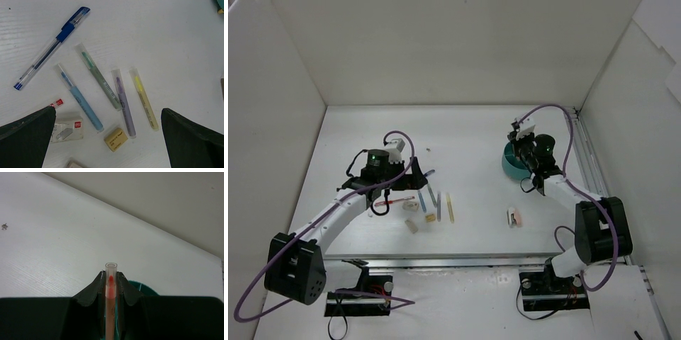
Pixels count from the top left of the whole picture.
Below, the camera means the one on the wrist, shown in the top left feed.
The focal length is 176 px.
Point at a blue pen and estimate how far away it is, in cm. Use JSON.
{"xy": [52, 47], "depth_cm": 23.5}
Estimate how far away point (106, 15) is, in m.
0.269
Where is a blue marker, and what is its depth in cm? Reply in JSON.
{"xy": [79, 98], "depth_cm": 25.0}
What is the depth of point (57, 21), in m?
0.240
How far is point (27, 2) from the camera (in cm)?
22.3
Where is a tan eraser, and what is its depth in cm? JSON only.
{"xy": [115, 138], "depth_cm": 27.4}
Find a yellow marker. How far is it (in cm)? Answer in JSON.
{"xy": [144, 99], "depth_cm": 30.1}
